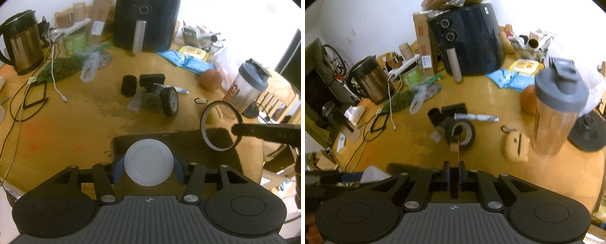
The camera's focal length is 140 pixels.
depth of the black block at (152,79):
359 millimetres
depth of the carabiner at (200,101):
415 millimetres
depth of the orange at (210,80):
414 millimetres
